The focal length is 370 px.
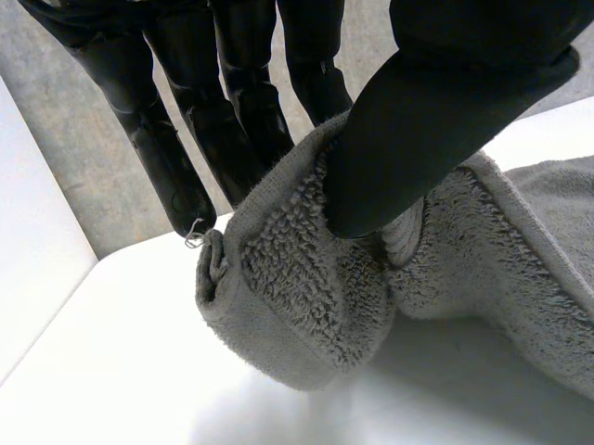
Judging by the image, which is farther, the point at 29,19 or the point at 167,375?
the point at 29,19

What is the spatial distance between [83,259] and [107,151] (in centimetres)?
19.5

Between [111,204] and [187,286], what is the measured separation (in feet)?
1.03

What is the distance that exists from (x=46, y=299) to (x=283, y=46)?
0.55 m

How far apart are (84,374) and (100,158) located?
41.7 centimetres

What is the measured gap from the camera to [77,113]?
618 mm

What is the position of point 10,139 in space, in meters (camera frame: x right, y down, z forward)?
(-0.434, -0.130, 0.545)

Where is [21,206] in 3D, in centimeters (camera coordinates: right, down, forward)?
(-39.9, -2.8, 52.2)

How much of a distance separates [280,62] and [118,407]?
581 mm

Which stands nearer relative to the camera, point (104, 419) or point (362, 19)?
point (104, 419)

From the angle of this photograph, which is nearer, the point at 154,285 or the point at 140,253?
the point at 154,285

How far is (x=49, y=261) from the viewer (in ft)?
1.77

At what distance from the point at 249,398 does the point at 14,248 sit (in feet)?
1.33

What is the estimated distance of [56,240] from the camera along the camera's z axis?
1.880 feet

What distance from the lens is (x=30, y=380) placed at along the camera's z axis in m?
0.38

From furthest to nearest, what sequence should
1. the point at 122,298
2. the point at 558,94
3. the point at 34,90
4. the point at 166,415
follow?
the point at 558,94, the point at 34,90, the point at 122,298, the point at 166,415

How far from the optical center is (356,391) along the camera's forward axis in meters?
0.25

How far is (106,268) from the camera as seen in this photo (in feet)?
2.04

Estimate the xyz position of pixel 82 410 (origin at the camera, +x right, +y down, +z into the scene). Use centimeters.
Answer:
(-18.8, 16.1, 31.4)

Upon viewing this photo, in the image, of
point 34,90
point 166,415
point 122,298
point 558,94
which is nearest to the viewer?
point 166,415

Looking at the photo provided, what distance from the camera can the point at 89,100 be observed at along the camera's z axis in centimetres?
61.5

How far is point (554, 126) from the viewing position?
0.70 m

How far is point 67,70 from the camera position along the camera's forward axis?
595mm
